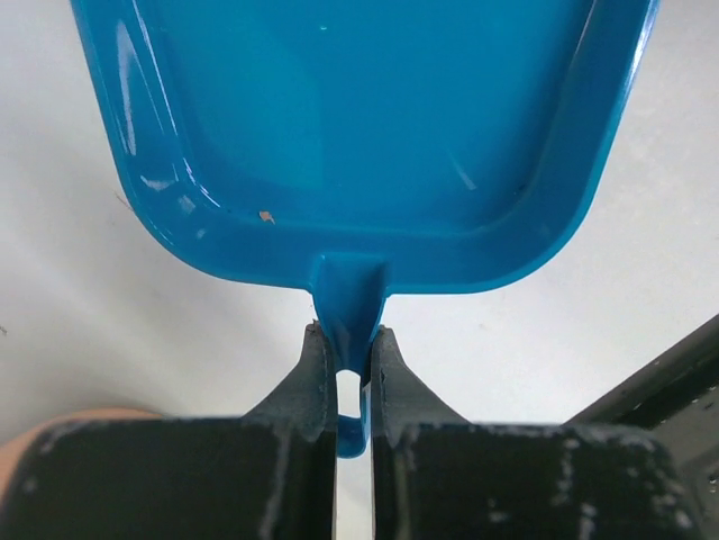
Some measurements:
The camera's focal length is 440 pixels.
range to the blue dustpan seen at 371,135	122 millimeters
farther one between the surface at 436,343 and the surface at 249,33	the surface at 436,343
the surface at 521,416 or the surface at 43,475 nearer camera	the surface at 43,475
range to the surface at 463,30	107 millimeters
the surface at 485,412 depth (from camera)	311 millimeters
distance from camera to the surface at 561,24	103 millimeters
